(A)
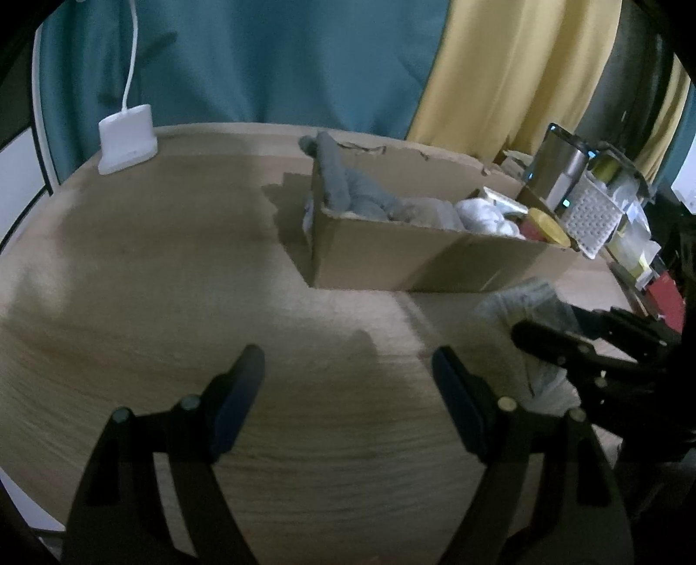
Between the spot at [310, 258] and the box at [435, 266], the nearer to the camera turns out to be the box at [435, 266].
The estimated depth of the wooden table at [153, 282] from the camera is 162 millimeters.
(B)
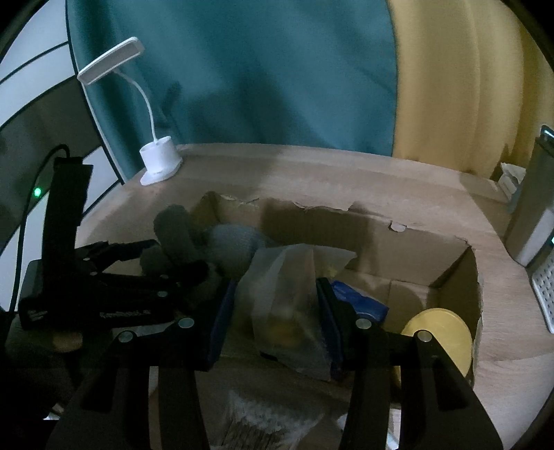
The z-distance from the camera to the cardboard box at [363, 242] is 166 millimeters.
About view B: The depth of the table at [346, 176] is 329 millimeters.
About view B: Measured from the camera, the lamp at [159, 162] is 429 millimeters away.
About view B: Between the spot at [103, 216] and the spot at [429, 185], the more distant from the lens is the spot at [103, 216].
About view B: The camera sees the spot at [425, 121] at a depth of 266 millimeters.
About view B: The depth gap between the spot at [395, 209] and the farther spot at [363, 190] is 40 millimeters.
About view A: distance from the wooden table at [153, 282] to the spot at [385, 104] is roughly 473 millimeters
